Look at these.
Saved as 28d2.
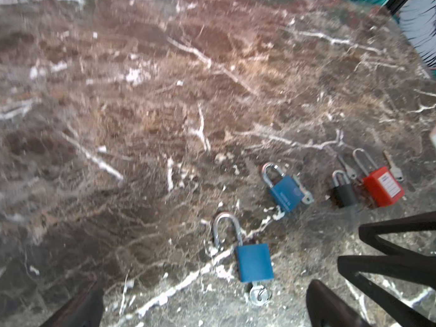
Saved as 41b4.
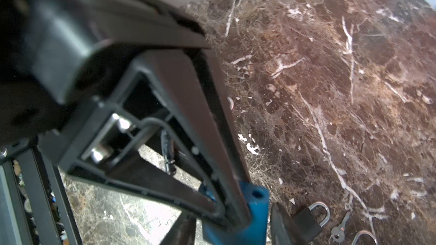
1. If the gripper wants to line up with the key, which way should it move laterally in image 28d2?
Right.
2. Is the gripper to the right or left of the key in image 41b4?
Left.
